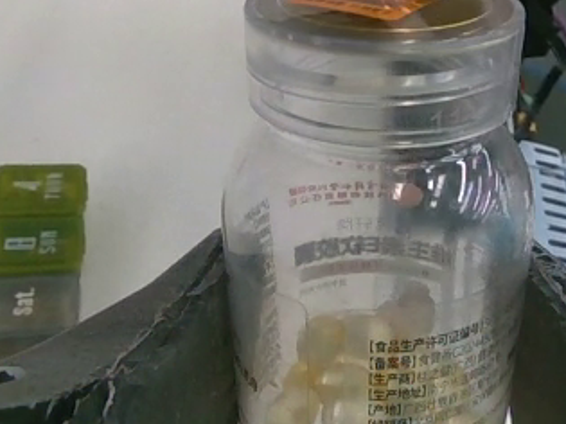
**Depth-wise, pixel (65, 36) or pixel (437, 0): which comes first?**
Pixel (437, 0).

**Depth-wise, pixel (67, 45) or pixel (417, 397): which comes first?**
Pixel (417, 397).

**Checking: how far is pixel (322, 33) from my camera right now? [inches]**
3.3 inches.

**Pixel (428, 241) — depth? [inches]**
3.7 inches.

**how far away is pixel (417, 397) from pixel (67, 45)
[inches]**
14.8 inches.

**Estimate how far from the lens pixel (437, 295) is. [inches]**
3.8 inches.

